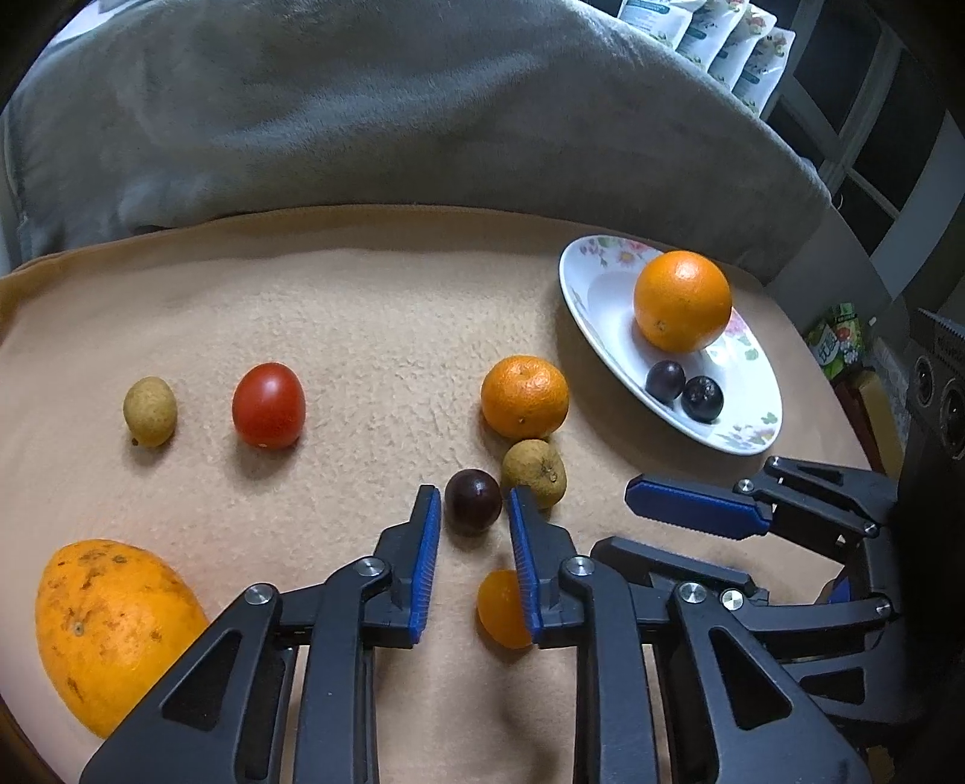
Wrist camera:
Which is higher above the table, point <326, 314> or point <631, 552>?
Point <631, 552>
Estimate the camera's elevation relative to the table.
13.7 centimeters
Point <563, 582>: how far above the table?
5.9 centimeters
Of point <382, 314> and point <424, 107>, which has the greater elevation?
Point <424, 107>
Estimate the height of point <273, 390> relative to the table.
2.3 centimeters
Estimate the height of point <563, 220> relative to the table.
1.6 centimeters
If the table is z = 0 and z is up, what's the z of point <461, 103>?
9.2 centimeters
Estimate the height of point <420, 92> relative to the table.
9.5 centimeters
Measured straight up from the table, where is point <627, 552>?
4.3 centimeters
